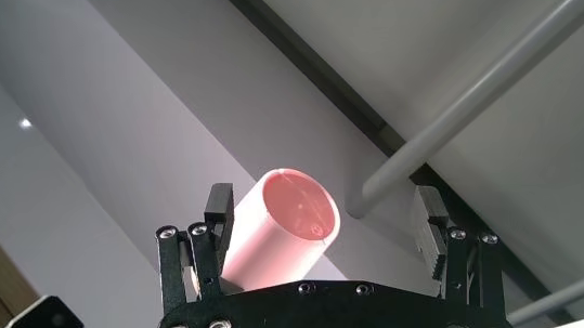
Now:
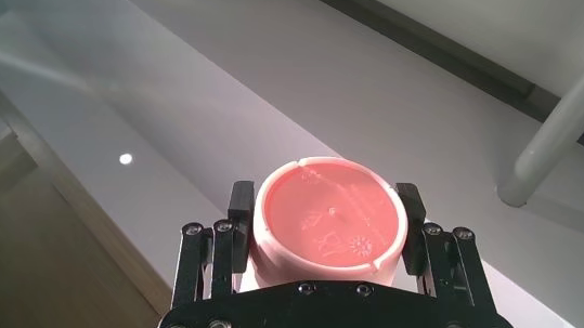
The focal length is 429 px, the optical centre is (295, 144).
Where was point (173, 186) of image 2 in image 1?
[25, 142]
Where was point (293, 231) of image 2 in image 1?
[280, 216]
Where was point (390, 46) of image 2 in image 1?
[282, 60]
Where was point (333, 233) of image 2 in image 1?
[302, 221]
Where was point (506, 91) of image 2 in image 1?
[365, 123]
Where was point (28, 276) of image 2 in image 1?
out of view
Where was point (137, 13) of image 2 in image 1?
out of view
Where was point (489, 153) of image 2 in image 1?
[344, 171]
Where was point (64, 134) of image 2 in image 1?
out of view
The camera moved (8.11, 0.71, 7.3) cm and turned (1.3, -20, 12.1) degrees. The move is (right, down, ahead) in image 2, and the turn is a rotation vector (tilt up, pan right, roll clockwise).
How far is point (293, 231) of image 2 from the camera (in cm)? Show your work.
In image 1: (280, 216)
Lens distortion: small
Corrected for the turn = (280, 216) rotated by (-1.3, 20, -12.1) degrees = (451, 216)
Shift in x = 451 - 293 = 158 px
Pixels from centre = 451 - 295 = 156 px
Depth = (focal length * move right - pixels from centre * move ahead) / shift = (429 * 8.11 - 156 * 7.3) / 158 = (3479.19 - 1138.8) / 158 = 2340.39 / 158 = 14.8 cm
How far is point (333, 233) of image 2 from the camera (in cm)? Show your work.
In image 1: (302, 221)
Lens distortion: small
Corrected for the turn = (302, 221) rotated by (-1.3, 20, -12.1) degrees = (477, 217)
Shift in x = 477 - 333 = 144 px
Pixels from centre = 477 - 295 = 182 px
Depth = (focal length * move right - pixels from centre * move ahead) / shift = (429 * 8.11 - 182 * 7.3) / 144 = (3479.19 - 1328.6) / 144 = 2150.59 / 144 = 14.9 cm
